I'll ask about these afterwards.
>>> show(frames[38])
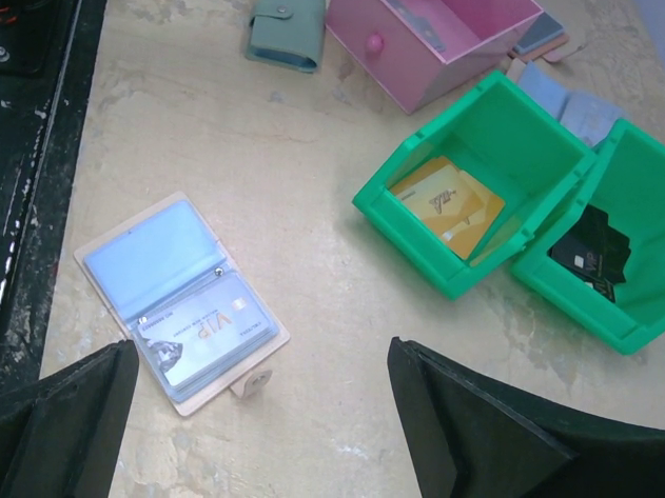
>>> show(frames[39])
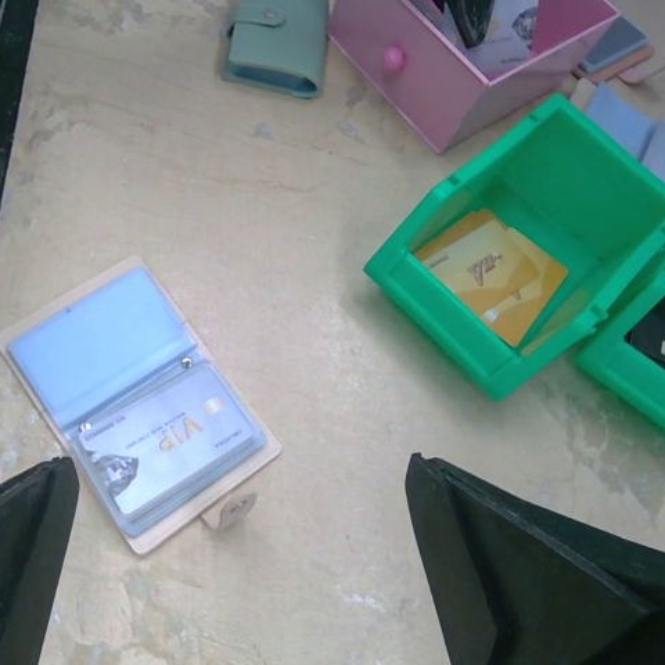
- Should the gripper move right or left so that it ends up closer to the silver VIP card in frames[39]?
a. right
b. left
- b
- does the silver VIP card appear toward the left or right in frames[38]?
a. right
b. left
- b
